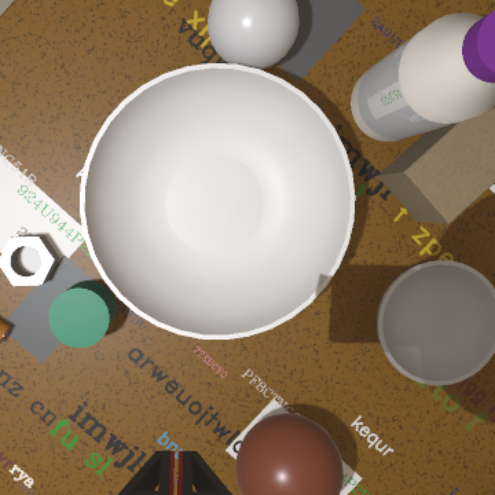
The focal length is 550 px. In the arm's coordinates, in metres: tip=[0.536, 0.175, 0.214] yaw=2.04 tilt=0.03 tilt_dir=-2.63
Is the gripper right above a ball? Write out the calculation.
Ball: at (289, 458)
Going straight down, the gripper lands at: (180, 310)
Error right in the picture ≈ 0.067 m
Error up in the picture ≈ -0.082 m
Picture right, in the arm's axes = (cos(yaw), sin(yaw)) = (cos(2.04), sin(2.04)) = (-0.452, 0.892)
Picture up, in the arm's axes = (-sin(yaw), cos(yaw)) = (-0.892, -0.452)
Move = error right × picture right + error up × picture up = 0.067 × (-0.452, 0.892) + (-0.082) × (-0.892, -0.452) = (0.043, 0.097) m
New position = tip + move = (0.536, 0.175) + (0.043, 0.097) = (0.579, 0.272) m
Distance to move = √(0.043² + 0.097²) = 0.106 m
Lined up (within 0.02 m)? 0.106 ≥ 0.02, so no
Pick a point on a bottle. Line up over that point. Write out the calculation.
Bottle: at (447, 73)
Going straight down, the gripper lands at: (180, 310)
Error right in the picture ≈ 0.125 m
Error up in the picture ≈ 0.133 m
Picture right, in the arm's axes = (cos(yaw), sin(yaw)) = (cos(2.04), sin(2.04)) = (-0.452, 0.892)
Picture up, in the arm's axes = (-sin(yaw), cos(yaw)) = (-0.892, -0.452)
Move = error right × picture right + error up × picture up = 0.125 × (-0.452, 0.892) + 0.133 × (-0.892, -0.452) = (-0.175, 0.051) m
New position = tip + move = (0.536, 0.175) + (-0.175, 0.051) = (0.361, 0.226) m
Distance to move = √((-0.175)² + 0.051²) = 0.182 m
Lined up to begin with (within 0.02 m)? 0.182 ≥ 0.02, so no
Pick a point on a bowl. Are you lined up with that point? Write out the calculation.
Bowl: at (217, 201)
Going straight down, the gripper lands at: (180, 310)
Error right in the picture ≈ 0.024 m
Error up in the picture ≈ 0.071 m
Picture right, in the arm's axes = (cos(yaw), sin(yaw)) = (cos(2.04), sin(2.04)) = (-0.452, 0.892)
Picture up, in the arm's axes = (-sin(yaw), cos(yaw)) = (-0.892, -0.452)
Move = error right × picture right + error up × picture up = 0.024 × (-0.452, 0.892) + 0.071 × (-0.892, -0.452) = (-0.074, -0.011) m
New position = tip + move = (0.536, 0.175) + (-0.074, -0.011) = (0.462, 0.164) m
Distance to move = √((-0.074)² + (-0.011)²) = 0.075 m
Lined up (within 0.02 m)? 0.075 ≥ 0.02, so no
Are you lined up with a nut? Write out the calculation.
Nut: at (13, 263)
Going straight down, the gripper lands at: (180, 310)
Error right in the picture ≈ -0.112 m
Error up in the picture ≈ 0.027 m
Picture right, in the arm's axes = (cos(yaw), sin(yaw)) = (cos(2.04), sin(2.04)) = (-0.452, 0.892)
Picture up, in the arm's axes = (-sin(yaw), cos(yaw)) = (-0.892, -0.452)
Move = error right × picture right + error up × picture up = -0.112 × (-0.452, 0.892) + 0.027 × (-0.892, -0.452) = (0.027, -0.112) m
New position = tip + move = (0.536, 0.175) + (0.027, -0.112) = (0.563, 0.063) m
Distance to move = √(0.027² + (-0.112)²) = 0.115 m
Lined up (within 0.02 m)? 0.115 ≥ 0.02, so no
